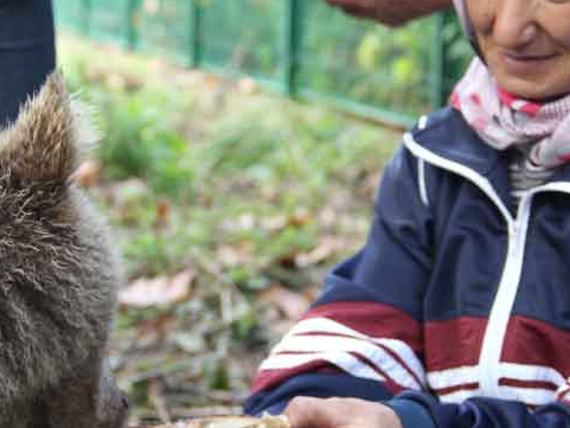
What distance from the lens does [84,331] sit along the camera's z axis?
2.41m

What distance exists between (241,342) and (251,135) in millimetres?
4220

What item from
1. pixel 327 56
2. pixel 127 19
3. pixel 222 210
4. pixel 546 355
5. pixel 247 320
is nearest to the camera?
pixel 546 355

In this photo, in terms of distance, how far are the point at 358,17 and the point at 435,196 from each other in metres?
1.04

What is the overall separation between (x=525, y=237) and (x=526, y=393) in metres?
0.35

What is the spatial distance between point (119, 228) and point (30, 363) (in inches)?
170

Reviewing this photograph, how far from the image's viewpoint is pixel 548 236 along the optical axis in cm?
265

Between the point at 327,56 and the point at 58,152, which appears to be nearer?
the point at 58,152

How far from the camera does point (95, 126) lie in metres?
2.51

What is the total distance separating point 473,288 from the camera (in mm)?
2727

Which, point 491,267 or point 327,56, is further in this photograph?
point 327,56

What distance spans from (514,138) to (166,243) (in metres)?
3.39

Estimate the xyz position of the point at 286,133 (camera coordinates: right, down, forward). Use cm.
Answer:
(1, -63, 917)

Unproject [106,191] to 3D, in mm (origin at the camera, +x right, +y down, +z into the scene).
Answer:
(-1148, -144, 7442)

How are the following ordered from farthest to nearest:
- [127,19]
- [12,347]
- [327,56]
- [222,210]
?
1. [127,19]
2. [327,56]
3. [222,210]
4. [12,347]

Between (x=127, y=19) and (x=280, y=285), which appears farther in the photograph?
(x=127, y=19)

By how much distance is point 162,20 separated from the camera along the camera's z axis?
14.6m

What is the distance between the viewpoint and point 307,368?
108 inches

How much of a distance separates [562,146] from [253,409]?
95cm

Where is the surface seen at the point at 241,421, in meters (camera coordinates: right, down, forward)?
(-0.09, 0.44, 2.46)

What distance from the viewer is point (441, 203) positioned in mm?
2866

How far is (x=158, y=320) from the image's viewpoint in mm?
5132

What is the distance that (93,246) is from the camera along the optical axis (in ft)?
8.09
